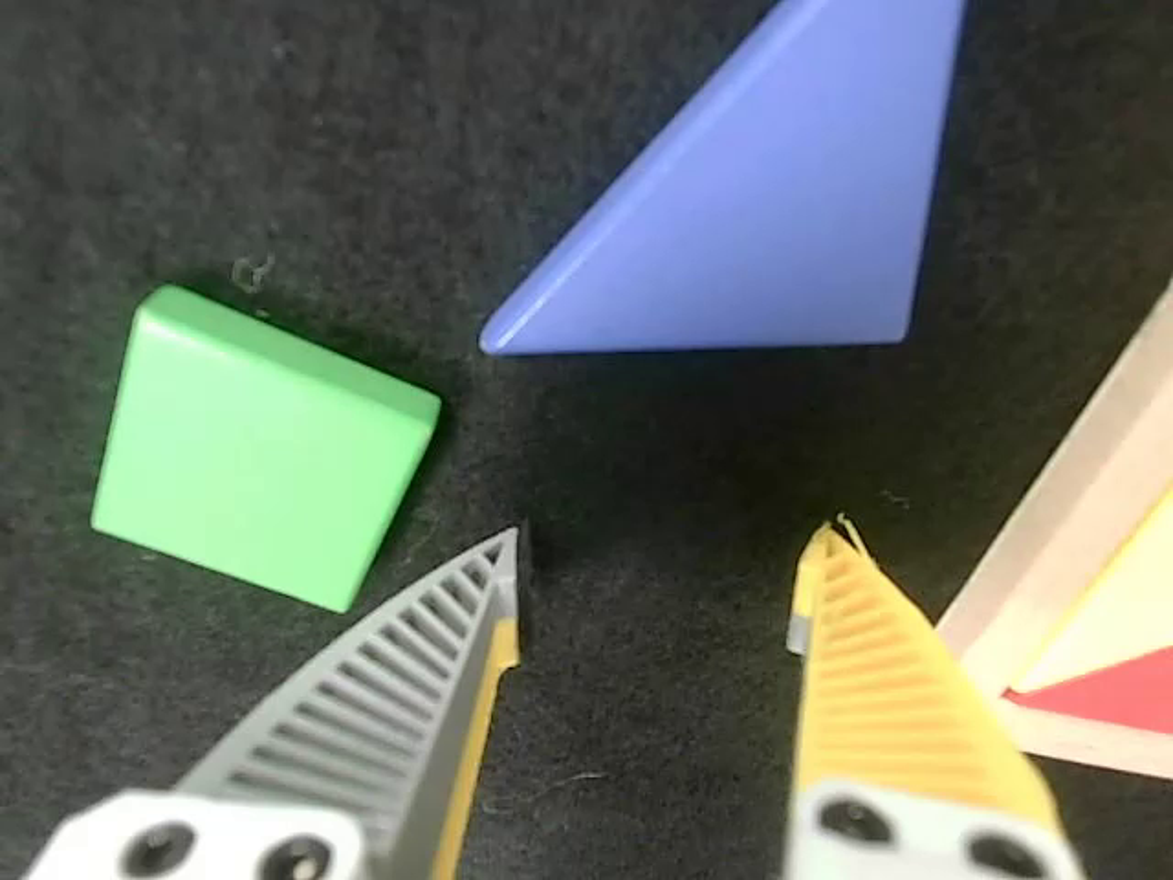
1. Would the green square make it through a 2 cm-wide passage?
no
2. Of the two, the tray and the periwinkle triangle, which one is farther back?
the tray
